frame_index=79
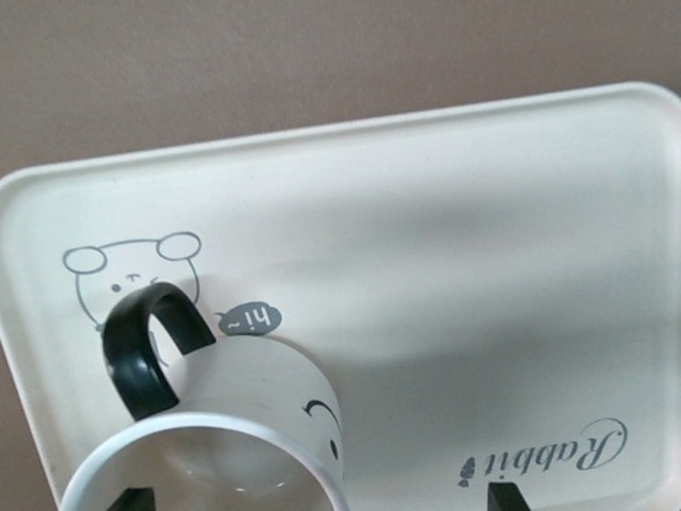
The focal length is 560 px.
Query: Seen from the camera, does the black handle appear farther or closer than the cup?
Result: closer
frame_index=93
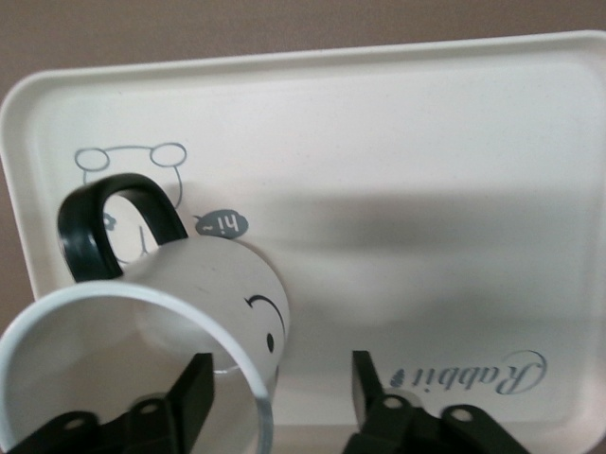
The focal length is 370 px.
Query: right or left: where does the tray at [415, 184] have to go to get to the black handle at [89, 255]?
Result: left
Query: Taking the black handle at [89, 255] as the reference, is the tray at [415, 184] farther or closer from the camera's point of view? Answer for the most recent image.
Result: farther
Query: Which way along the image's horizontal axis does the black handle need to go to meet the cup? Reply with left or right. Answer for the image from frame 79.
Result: right
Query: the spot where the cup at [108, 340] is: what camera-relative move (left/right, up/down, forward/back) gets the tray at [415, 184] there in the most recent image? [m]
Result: left: 0.149 metres, down: 0.076 metres and back: 0.010 metres
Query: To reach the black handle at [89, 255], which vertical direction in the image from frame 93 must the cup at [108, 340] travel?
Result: up
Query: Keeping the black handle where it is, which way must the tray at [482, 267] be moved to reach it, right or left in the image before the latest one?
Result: left
